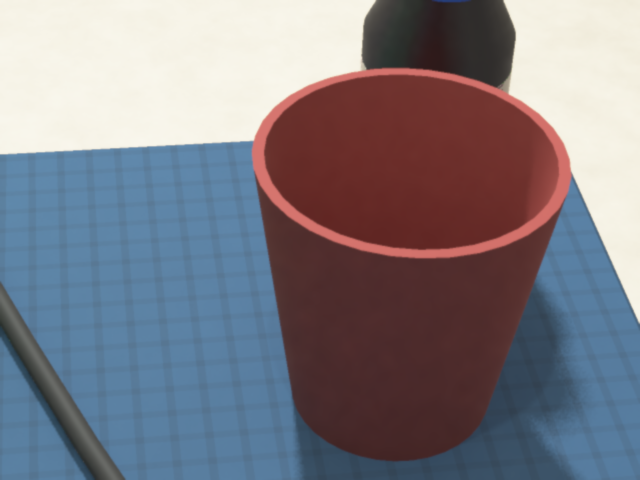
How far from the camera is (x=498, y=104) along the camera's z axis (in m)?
0.413

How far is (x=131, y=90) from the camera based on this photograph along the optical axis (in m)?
2.040

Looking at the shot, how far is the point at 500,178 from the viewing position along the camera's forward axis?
0.420 m

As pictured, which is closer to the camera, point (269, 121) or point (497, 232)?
point (269, 121)

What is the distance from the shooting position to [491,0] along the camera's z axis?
0.443m

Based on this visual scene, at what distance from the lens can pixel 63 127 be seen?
1970 millimetres

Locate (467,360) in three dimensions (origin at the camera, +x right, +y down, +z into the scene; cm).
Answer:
(3.7, 3.0, 39.4)

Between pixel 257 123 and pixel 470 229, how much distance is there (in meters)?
1.571

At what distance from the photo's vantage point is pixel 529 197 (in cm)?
40.9

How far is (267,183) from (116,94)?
5.515 ft

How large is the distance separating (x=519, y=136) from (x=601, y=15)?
1.879 meters

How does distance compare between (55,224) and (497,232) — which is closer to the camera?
(497,232)

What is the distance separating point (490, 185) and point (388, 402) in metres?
0.067

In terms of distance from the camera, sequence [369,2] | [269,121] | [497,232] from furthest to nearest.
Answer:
[369,2] > [497,232] > [269,121]

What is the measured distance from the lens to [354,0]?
2.239 meters

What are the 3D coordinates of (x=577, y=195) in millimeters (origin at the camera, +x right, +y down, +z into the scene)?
(85, -15, 514)

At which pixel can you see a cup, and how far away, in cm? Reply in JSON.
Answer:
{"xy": [399, 312], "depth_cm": 37.4}

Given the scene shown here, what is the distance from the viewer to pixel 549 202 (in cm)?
37.7
